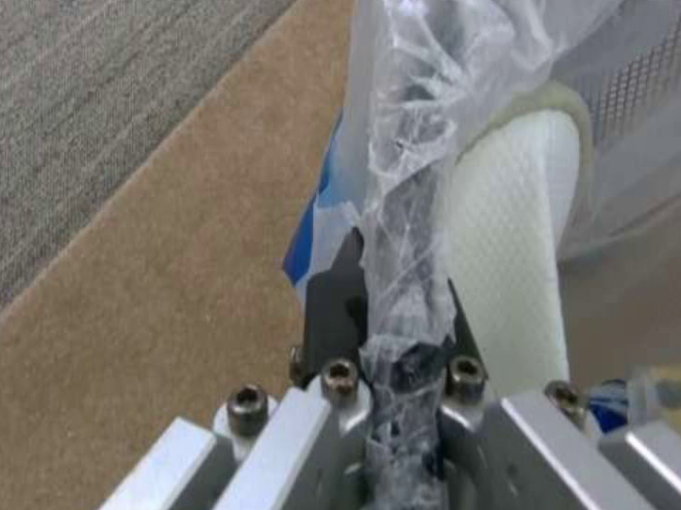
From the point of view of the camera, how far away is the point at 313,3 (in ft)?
2.197

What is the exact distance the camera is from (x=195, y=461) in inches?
3.19

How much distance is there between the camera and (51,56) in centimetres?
53.7

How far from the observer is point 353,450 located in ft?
0.325

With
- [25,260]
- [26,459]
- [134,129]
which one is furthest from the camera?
[134,129]

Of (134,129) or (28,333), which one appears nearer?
(28,333)

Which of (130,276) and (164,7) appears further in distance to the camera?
(164,7)

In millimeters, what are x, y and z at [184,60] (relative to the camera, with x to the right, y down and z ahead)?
(-195, -183, 577)

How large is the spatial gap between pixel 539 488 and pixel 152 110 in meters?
0.547

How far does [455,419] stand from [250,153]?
470 mm

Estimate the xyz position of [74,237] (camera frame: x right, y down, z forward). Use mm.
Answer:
(-268, -14, 460)

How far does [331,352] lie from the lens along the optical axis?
0.372ft

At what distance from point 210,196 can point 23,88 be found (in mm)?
233

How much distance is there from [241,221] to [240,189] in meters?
0.032

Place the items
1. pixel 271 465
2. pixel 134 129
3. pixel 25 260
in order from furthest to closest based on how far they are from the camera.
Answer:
pixel 134 129 → pixel 25 260 → pixel 271 465

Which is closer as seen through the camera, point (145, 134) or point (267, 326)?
point (267, 326)

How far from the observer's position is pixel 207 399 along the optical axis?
0.429 metres

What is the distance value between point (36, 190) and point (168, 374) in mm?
207

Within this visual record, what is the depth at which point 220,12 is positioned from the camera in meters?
0.623

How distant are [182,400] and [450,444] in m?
0.369

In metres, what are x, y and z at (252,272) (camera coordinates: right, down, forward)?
(-0.092, 0.014, 0.484)

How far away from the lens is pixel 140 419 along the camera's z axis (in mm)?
410

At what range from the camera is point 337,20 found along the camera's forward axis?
667 mm
